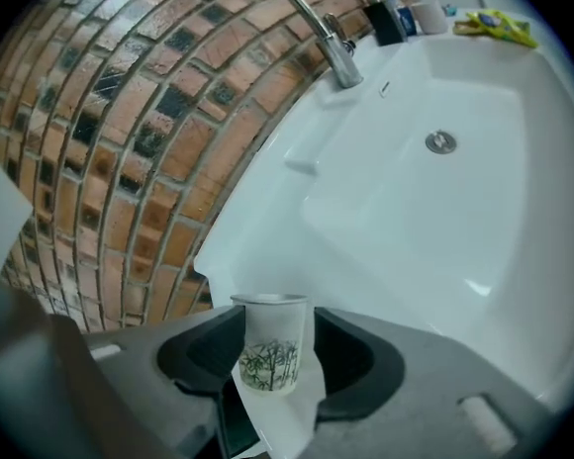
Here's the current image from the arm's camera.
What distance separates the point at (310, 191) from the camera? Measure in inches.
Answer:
~8.2 in
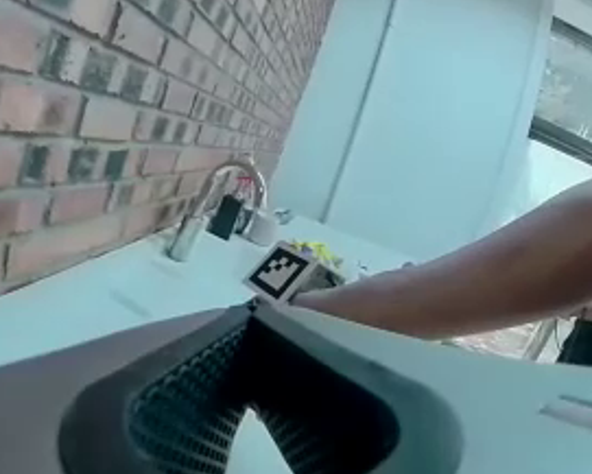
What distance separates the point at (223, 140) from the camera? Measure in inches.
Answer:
~34.0 in
